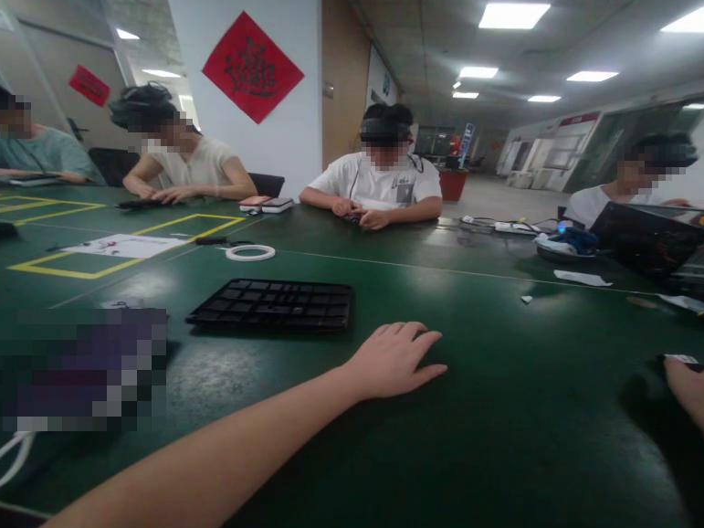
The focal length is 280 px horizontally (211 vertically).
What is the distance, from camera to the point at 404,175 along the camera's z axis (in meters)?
1.241

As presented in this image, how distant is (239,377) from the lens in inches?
13.07

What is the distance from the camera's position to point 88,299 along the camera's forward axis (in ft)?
1.477

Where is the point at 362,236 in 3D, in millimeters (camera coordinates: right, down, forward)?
(40, -121, 977)

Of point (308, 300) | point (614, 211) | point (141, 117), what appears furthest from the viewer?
point (141, 117)

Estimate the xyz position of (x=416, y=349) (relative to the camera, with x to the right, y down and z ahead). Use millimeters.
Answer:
(75, 132, 319)

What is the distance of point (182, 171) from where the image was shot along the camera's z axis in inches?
56.53

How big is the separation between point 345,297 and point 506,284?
0.384 meters

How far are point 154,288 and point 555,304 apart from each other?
76.5cm

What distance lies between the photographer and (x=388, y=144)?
115.0 centimetres

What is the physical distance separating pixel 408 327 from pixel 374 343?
0.054 m

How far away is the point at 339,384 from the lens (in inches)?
10.67

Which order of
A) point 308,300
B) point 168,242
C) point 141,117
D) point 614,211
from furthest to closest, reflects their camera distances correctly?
point 141,117 > point 614,211 > point 168,242 > point 308,300

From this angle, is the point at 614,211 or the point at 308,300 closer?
the point at 308,300

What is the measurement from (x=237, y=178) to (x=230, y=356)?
125.3 centimetres

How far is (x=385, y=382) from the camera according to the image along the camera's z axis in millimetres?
288

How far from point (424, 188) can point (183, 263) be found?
3.231 ft

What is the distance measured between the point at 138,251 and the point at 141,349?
18.69 inches

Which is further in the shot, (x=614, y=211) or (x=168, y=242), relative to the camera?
(x=614, y=211)

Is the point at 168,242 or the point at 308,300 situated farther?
the point at 168,242

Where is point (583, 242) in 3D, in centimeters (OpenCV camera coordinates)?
(60.7, -7.5, 71.4)

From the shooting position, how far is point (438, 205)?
112.8cm

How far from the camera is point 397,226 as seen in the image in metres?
1.129
